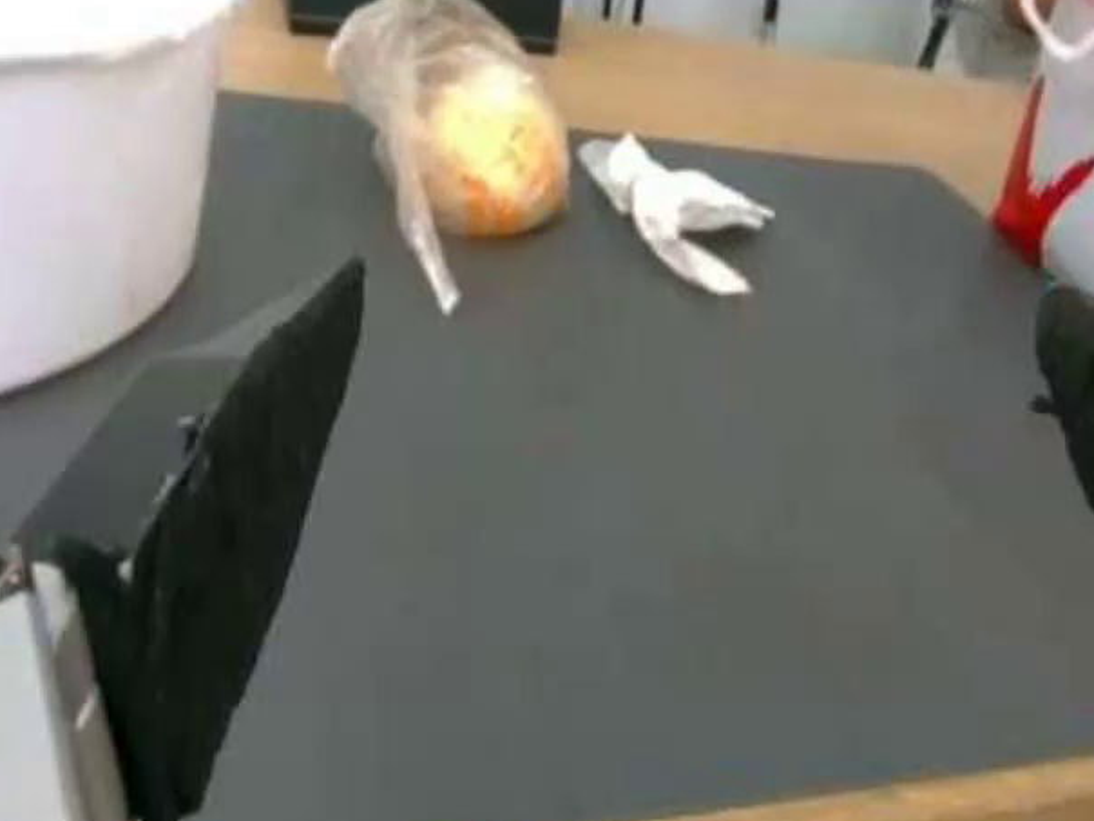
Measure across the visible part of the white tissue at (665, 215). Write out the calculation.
Actual span ≈ 4.4 cm
Edge pixels: (651, 245), (689, 171)
Span in pixels = √((689 - 651)² + (245 - 171)²) = 83 px
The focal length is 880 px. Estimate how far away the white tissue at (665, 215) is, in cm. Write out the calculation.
Distance = focal length · actual span / span in pixels = 880 · 4.4 / 83 = 46.7 cm
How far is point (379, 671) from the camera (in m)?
0.221
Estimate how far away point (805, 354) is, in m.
0.392
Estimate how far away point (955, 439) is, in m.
0.365
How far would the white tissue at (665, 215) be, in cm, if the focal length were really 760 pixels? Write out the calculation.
Distance = focal length · actual span / span in pixels = 760 · 4.4 / 83 = 40.3 cm
